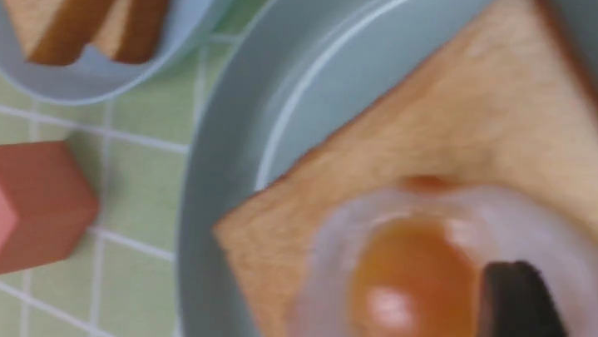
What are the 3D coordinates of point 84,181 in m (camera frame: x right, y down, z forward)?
(-0.086, 0.005, 0.309)

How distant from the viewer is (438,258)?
0.600ft

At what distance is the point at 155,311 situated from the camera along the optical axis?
0.948ft

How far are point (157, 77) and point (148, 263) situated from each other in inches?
2.76

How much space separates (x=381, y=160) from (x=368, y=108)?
0.014 metres

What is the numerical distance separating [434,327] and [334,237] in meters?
0.034

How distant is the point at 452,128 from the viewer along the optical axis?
181 millimetres

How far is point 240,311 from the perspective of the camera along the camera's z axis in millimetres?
253

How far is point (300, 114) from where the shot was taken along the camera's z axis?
0.234 m

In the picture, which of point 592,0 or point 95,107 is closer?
point 592,0

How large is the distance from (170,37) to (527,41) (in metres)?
0.140

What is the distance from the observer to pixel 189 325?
248mm

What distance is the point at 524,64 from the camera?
169 mm

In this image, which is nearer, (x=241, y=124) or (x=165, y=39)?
(x=241, y=124)

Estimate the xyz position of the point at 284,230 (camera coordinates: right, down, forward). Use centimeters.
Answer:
(-0.4, 1.8, 21.9)

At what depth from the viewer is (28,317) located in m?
0.344

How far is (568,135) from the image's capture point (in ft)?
0.538

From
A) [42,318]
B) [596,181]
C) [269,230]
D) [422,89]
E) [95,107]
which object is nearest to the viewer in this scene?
[596,181]

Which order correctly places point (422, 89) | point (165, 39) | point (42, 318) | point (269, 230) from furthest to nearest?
1. point (42, 318)
2. point (165, 39)
3. point (269, 230)
4. point (422, 89)

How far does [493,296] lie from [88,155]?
0.779 ft

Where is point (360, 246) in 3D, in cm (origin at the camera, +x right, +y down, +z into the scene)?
(1.6, 2.0, 19.5)

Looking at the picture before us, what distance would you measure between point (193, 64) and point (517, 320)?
0.632 ft

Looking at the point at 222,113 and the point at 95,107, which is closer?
the point at 222,113
